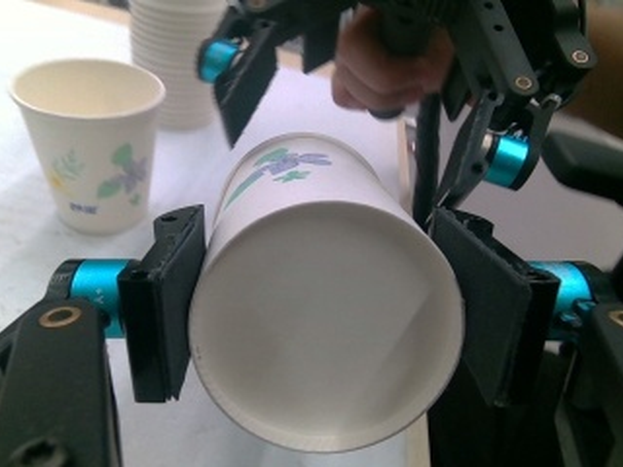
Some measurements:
Along the optical axis, the surface at column 458, row 178 is offset behind the surface at column 341, row 298 by 2.0 inches.
Measured from the camera, the cup seen at column 326, row 300 is 3.2 inches away.
In terms of distance to the camera, between the surface at column 4, row 170 and the surface at column 238, row 322 the larger belongs to the surface at column 4, row 170.
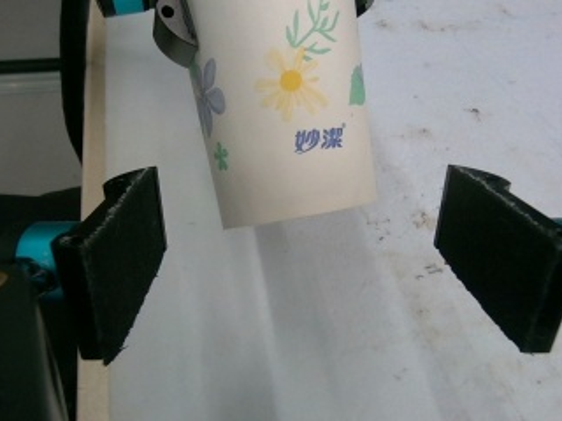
Along the optical axis, the surface at column 338, row 334 is offset behind the paper cup seen at column 285, row 113 by 2.8 inches.
Measured from the camera, the surface at column 366, row 346 is 6.9 inches away.
In terms of distance to the camera, between the surface at column 174, row 232 and the surface at column 250, row 23 the larger belongs to the surface at column 174, row 232.
